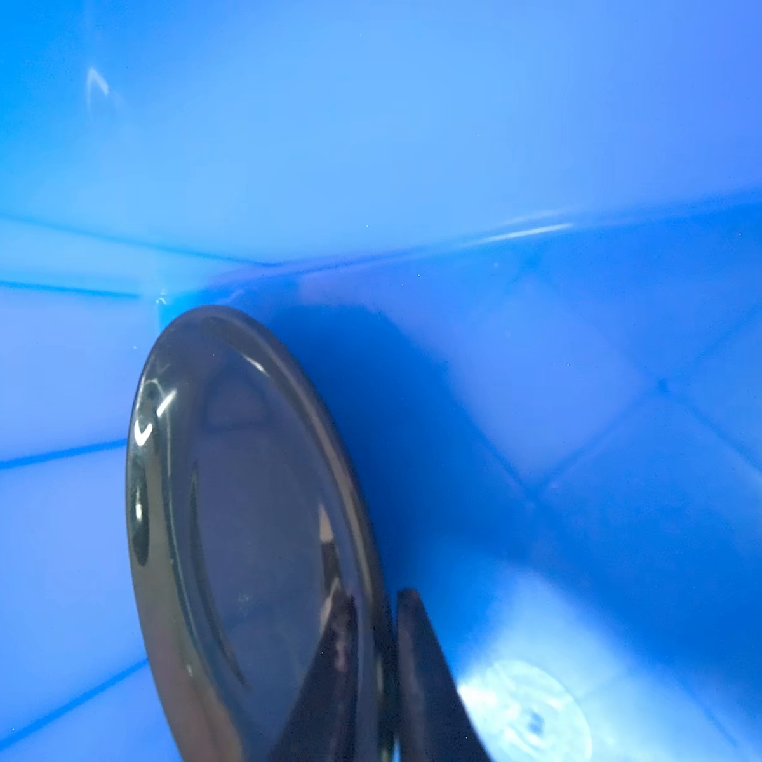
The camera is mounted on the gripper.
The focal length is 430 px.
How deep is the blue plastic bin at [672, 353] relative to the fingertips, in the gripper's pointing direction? 0.011 metres
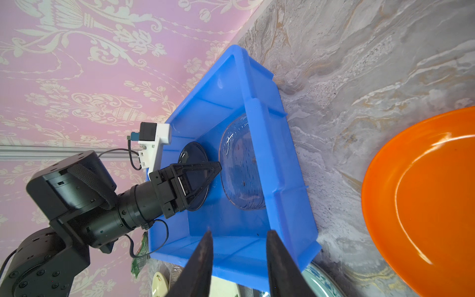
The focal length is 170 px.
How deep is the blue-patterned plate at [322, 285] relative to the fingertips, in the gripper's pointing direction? 0.046 metres
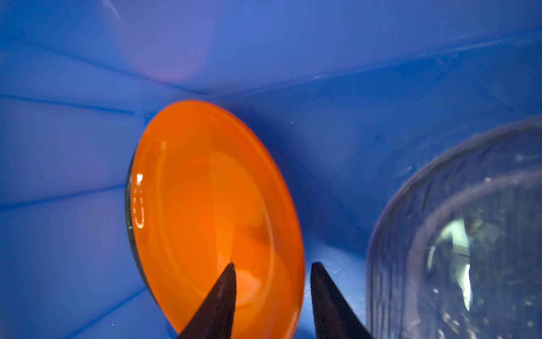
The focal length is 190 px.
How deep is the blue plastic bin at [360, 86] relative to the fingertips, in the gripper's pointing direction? 0.036 metres
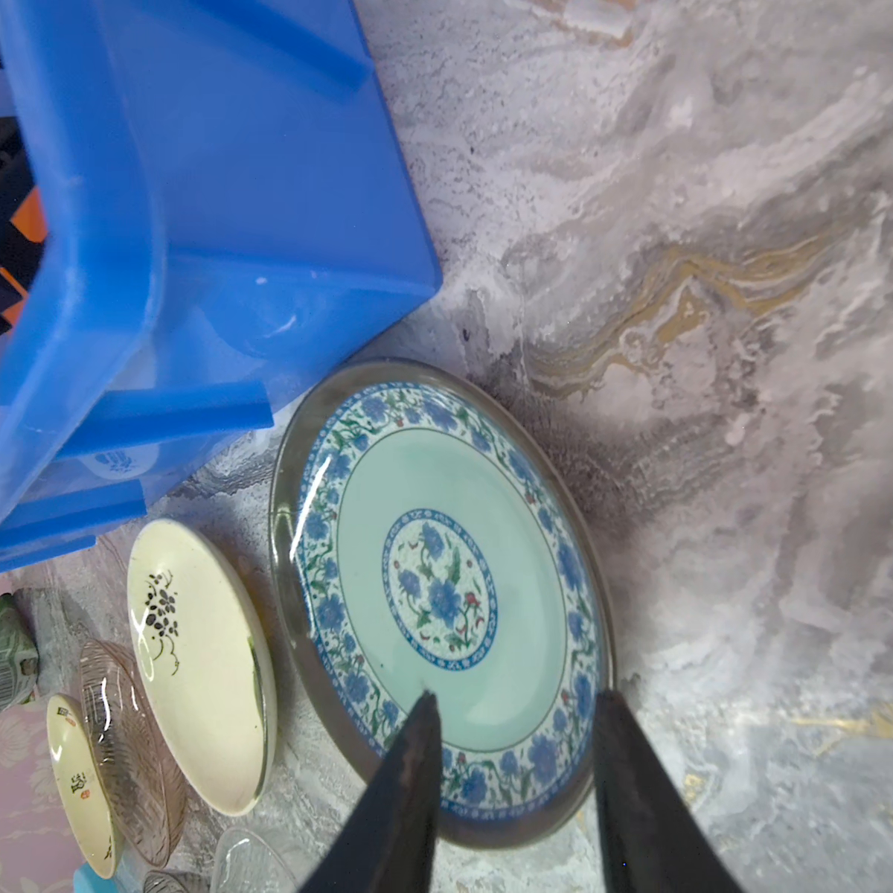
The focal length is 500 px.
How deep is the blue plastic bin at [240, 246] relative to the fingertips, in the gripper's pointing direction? 0.044 metres
